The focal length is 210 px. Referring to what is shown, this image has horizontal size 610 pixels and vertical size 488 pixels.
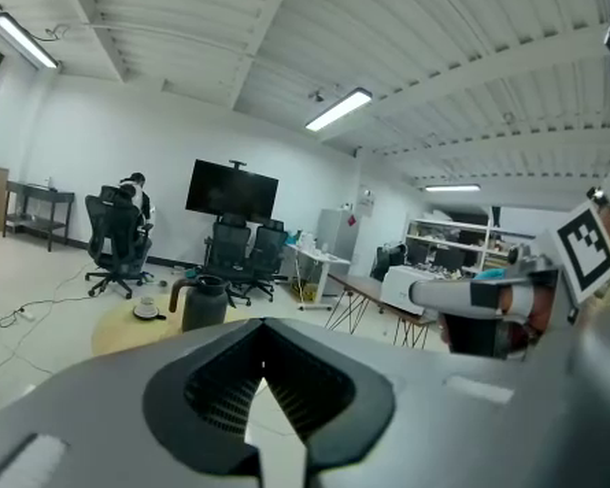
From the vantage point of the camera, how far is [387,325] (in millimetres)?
2966

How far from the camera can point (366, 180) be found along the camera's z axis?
4131mm

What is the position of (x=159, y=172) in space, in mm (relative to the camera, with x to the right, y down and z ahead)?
(-2155, -1065, 2507)

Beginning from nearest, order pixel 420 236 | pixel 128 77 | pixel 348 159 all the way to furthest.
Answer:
1. pixel 128 77
2. pixel 348 159
3. pixel 420 236

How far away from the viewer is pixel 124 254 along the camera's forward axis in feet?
4.910

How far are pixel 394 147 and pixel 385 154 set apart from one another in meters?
0.413

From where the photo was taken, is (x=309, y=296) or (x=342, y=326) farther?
(x=309, y=296)

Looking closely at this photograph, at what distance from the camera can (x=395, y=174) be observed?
459.8 centimetres

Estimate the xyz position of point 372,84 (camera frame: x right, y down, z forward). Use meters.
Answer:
(0.864, -1.849, 2.036)

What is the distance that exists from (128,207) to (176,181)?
1.444 meters

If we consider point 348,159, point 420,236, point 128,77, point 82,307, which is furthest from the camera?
point 420,236

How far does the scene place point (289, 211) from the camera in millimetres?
3597

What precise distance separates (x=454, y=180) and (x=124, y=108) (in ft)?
22.136

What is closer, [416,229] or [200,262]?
[200,262]

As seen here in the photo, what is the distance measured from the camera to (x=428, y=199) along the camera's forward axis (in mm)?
5404

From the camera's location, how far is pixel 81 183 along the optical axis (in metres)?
1.915

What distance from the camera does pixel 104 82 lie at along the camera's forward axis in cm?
172.9

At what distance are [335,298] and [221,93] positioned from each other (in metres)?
3.988

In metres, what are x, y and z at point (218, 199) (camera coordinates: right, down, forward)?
(-1.164, -0.601, 2.596)

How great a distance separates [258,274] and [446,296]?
8.803 feet

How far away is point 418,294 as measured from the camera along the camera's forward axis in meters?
0.177

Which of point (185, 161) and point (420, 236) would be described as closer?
point (185, 161)

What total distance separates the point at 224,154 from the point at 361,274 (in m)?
3.611
